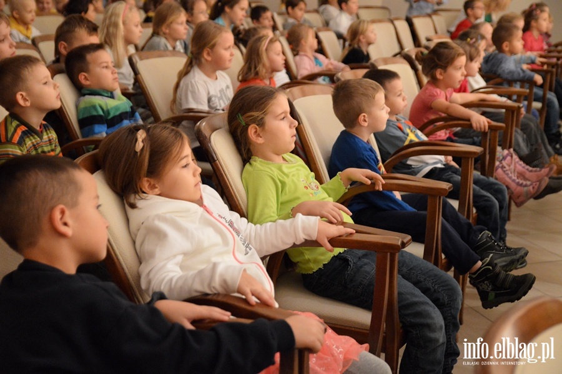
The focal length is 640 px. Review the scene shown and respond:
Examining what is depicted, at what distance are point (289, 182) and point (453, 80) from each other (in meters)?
1.83

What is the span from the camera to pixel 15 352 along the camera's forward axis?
3.41 ft

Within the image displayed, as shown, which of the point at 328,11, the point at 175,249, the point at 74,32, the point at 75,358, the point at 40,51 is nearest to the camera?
the point at 75,358

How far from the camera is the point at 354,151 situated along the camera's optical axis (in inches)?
91.0

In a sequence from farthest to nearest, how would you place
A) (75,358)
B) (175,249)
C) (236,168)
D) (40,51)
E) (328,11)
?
(328,11) > (40,51) > (236,168) > (175,249) > (75,358)

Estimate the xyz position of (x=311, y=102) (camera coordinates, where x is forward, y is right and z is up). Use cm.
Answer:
(261, 12, 34)

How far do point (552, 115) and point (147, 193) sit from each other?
4267mm

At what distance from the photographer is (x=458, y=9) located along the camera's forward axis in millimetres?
8297

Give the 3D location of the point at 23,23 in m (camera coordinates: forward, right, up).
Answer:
(4.50, -1.82, 1.15)

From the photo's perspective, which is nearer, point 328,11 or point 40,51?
point 40,51

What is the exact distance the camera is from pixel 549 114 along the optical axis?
4.98 metres

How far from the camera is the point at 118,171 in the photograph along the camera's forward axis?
151cm

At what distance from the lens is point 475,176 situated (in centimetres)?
288

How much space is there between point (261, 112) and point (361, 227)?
0.49 m

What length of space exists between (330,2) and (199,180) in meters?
6.40

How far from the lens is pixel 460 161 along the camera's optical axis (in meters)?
3.39

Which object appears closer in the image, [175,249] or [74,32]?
[175,249]

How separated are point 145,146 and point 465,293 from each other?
1.67 metres

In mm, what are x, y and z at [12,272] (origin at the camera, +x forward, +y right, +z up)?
(1102, -463, -148)

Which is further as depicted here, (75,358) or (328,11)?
(328,11)

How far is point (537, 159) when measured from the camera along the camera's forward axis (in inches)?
129

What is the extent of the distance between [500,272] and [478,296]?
0.57 meters

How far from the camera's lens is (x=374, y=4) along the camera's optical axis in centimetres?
906
